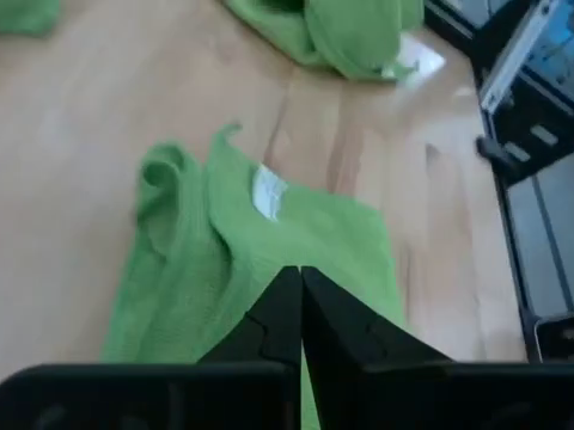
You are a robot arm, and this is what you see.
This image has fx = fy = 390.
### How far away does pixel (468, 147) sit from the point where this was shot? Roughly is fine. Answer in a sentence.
The camera depth at pixel (468, 147) is 41 cm.

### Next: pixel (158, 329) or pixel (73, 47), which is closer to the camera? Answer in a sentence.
Comparing pixel (158, 329) and pixel (73, 47), the smaller distance from the camera belongs to pixel (158, 329).

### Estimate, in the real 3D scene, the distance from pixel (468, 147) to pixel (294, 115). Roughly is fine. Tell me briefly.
Straight-line distance, pixel (468, 147) to pixel (294, 115): 21 cm.

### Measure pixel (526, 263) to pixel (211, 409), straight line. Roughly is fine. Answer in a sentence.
As the crow flies, pixel (526, 263) to pixel (211, 409) is 38 cm.

